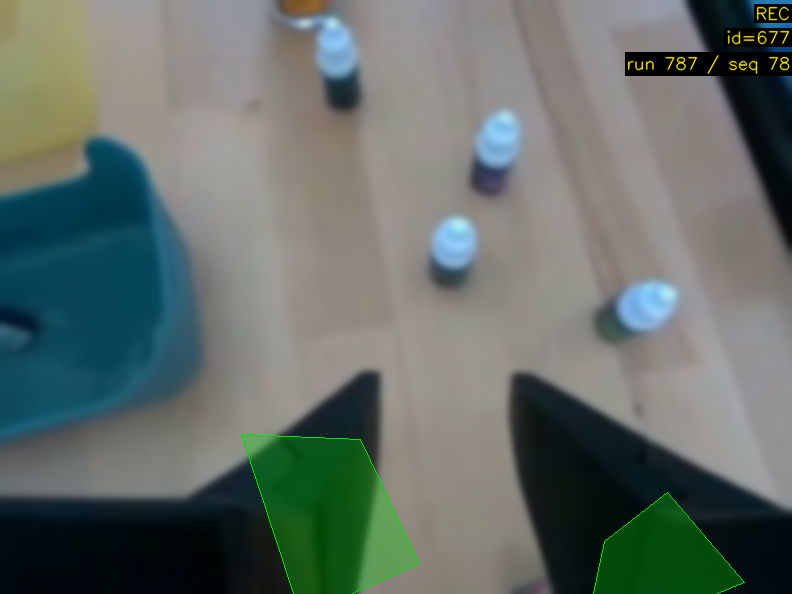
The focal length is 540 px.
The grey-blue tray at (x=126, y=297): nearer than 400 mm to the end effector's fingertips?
yes

